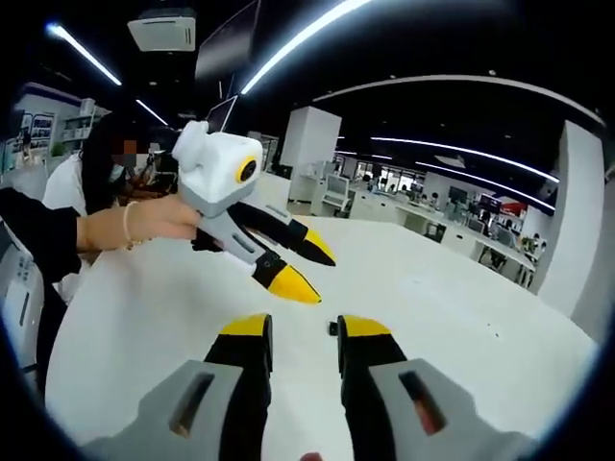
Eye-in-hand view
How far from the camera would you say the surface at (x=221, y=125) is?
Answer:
In this image, the depth of the surface at (x=221, y=125) is roughly 27.2 inches.
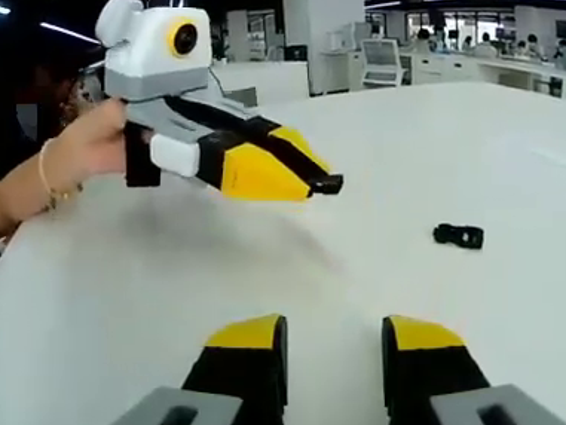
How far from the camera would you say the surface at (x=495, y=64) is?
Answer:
In this image, the depth of the surface at (x=495, y=64) is roughly 78.5 inches.
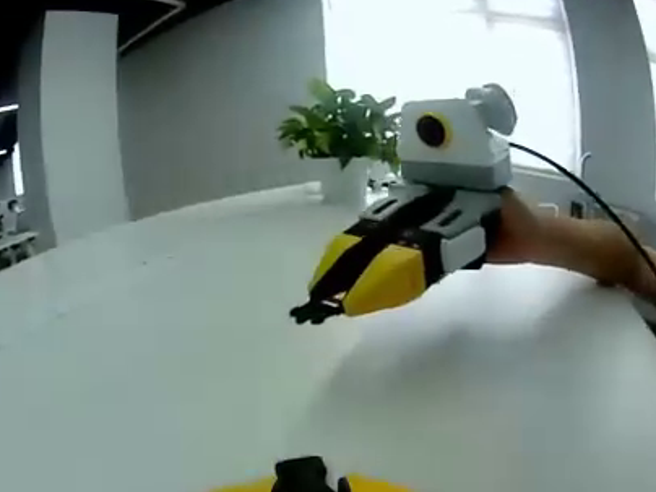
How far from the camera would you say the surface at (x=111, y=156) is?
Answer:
In this image, the depth of the surface at (x=111, y=156) is roughly 98.9 inches.
